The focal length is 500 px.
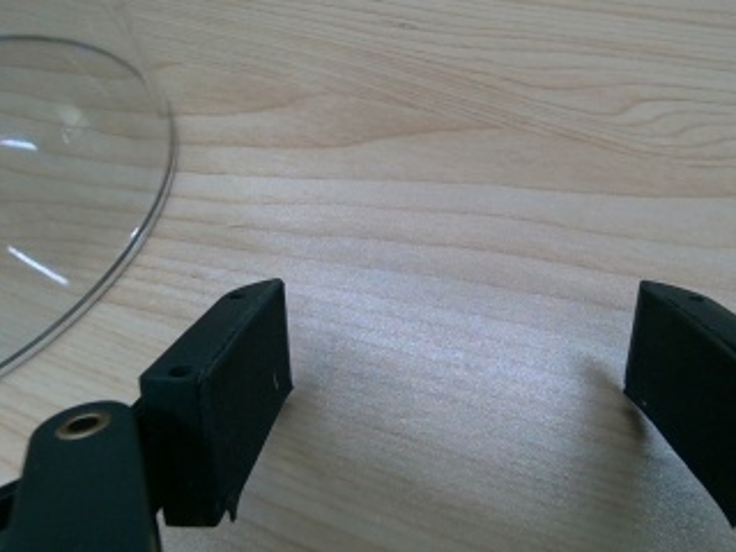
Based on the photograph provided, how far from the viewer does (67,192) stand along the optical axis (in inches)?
5.67

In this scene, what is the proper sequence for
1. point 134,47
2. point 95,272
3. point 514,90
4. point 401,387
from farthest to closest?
point 134,47 > point 514,90 > point 95,272 > point 401,387

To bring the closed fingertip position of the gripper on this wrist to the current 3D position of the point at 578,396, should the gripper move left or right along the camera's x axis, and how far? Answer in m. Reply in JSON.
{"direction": "right", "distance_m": 0.025}

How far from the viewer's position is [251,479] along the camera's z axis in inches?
3.97

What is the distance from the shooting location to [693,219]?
0.122m

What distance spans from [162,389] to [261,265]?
6.5 centimetres

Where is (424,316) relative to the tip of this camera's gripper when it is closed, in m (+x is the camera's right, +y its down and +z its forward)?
(-0.006, 0.003, 0.004)

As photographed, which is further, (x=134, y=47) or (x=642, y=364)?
(x=134, y=47)

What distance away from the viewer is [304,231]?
5.17 inches

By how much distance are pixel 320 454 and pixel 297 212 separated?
62mm

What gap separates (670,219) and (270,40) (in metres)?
0.140

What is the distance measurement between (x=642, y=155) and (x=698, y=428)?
9.3 cm

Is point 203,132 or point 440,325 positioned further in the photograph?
point 203,132

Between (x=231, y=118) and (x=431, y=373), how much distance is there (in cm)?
10.0

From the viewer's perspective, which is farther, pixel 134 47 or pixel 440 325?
pixel 134 47

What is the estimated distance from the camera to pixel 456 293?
11.8 cm

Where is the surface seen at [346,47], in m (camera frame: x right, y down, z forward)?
(-0.007, -0.077, 0.170)

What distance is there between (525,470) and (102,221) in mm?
120

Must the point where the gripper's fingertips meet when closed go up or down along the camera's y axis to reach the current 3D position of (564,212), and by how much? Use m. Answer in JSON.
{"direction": "up", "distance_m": 0.023}

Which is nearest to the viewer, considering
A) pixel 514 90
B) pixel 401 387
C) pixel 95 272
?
pixel 401 387

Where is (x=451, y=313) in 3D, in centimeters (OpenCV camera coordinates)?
(2.0, 0.9, 11.5)

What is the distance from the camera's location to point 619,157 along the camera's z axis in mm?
135

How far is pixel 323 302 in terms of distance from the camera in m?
0.120

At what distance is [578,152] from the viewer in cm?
13.7

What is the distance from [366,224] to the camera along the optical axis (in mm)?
131

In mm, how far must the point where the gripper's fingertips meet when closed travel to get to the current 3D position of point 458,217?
29

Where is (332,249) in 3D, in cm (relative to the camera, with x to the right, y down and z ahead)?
(-0.9, -0.7, 12.7)
